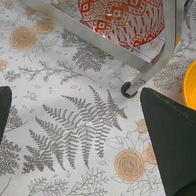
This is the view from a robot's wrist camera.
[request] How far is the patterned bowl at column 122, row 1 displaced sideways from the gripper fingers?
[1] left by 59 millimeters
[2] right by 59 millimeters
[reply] 2
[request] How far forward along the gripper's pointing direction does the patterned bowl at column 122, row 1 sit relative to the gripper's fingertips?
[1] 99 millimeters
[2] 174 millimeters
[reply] 2
